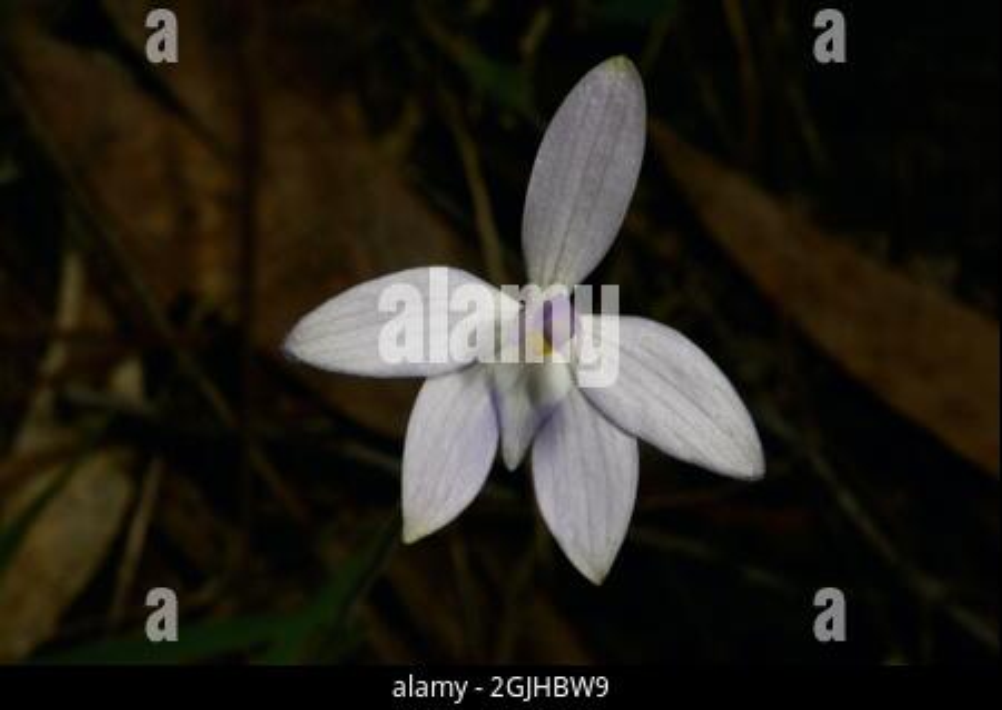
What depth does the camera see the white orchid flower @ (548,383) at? 0.117 meters.
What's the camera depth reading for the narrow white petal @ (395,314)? 0.113 meters.
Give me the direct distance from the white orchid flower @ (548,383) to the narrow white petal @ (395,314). 0.011 meters.
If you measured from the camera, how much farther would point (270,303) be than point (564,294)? 0.033 meters.
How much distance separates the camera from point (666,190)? 0.157 meters.
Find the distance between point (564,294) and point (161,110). 0.052 meters.
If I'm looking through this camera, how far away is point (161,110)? 0.154 meters.
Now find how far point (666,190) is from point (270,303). 0.034 meters.
